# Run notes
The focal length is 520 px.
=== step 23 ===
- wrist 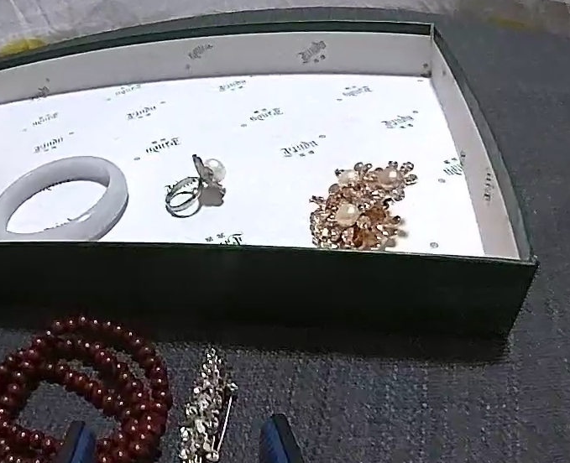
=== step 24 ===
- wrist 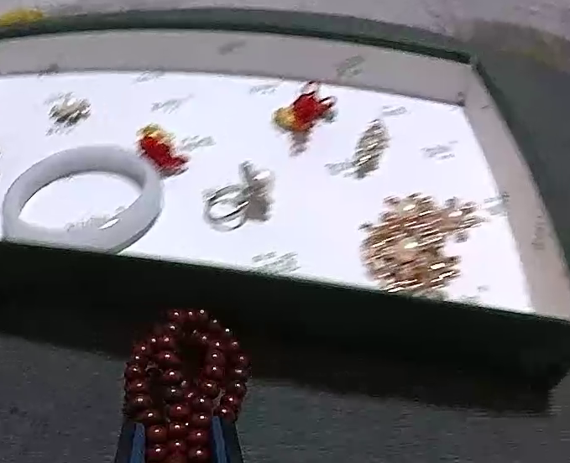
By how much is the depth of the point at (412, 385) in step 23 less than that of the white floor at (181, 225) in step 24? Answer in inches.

2.0

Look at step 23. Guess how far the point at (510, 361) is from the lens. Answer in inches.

6.1

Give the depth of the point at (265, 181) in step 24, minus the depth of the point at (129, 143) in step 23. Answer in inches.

-2.5

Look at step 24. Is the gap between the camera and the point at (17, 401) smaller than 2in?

No.

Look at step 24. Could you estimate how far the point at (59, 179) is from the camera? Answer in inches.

8.7

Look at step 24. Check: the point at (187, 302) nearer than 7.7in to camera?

Yes.

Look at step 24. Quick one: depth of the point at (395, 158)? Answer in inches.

9.9

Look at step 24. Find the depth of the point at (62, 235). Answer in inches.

7.3

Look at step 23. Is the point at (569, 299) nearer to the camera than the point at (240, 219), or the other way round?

point at (569, 299)

